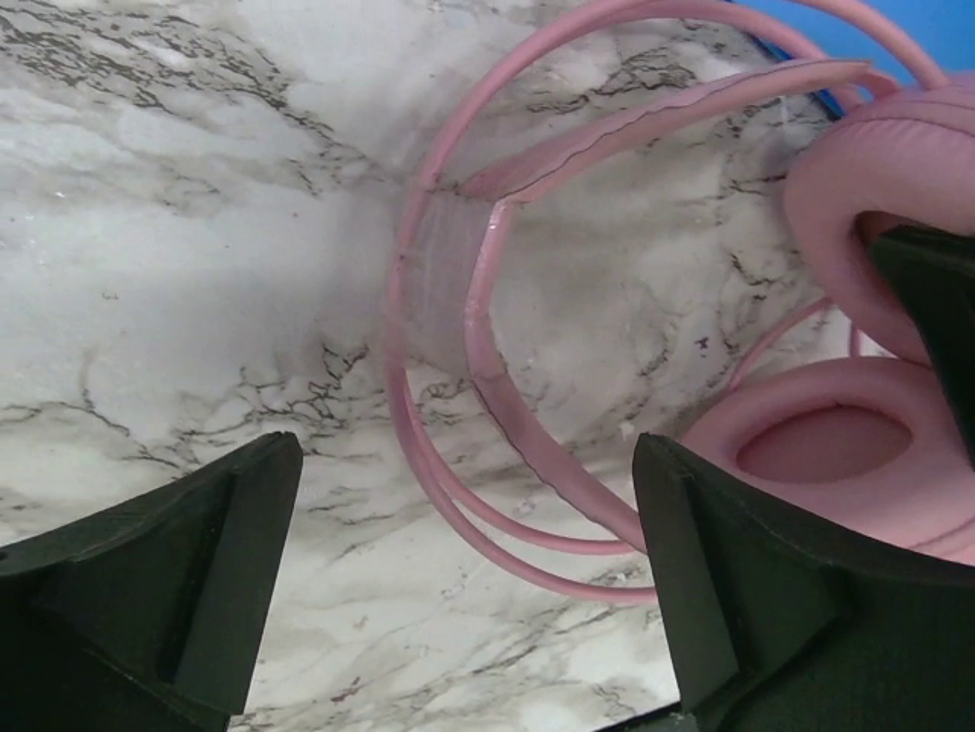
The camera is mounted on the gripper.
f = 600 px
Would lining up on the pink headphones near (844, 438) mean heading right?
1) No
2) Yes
2
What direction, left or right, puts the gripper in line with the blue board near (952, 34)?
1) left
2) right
2
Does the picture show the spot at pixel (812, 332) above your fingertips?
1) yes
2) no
1
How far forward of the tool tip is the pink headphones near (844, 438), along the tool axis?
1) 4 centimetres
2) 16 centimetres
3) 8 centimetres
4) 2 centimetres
1
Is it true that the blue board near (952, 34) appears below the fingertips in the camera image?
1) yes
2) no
2
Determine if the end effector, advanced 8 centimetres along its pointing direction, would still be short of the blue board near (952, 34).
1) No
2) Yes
2
